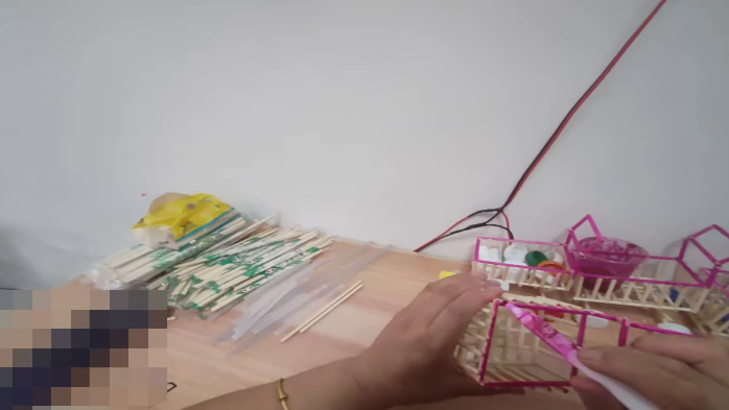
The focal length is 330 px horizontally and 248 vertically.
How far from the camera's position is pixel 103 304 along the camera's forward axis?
1.757ft

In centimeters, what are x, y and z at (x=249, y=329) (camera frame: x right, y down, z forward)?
(-13.2, 19.0, 36.8)

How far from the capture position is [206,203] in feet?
1.627

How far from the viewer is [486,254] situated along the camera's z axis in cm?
45.2

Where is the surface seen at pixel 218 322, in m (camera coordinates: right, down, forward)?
(-0.172, 0.184, 0.377)

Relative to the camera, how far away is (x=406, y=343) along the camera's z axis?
251 mm

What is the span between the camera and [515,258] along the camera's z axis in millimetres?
455

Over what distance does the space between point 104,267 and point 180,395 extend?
239 millimetres

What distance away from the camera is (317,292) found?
0.431 metres

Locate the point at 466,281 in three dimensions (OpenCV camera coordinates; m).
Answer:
(0.086, 0.086, 0.279)

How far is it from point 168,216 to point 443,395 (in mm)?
423

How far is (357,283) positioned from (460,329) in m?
0.224

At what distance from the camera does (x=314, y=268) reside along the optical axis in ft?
1.559

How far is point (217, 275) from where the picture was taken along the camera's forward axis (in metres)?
0.443

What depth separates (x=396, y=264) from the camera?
1.665 feet
